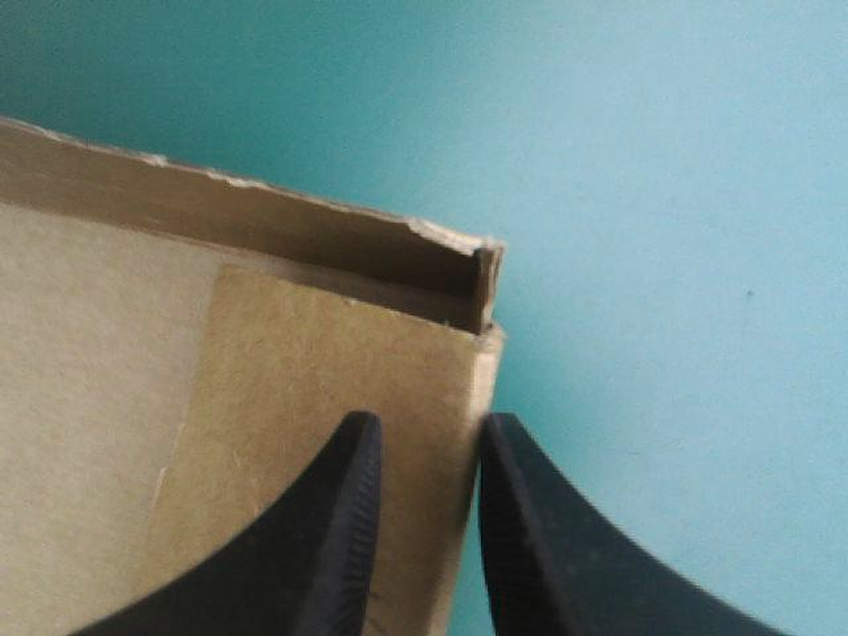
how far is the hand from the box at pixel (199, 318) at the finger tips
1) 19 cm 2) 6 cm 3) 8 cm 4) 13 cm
4)

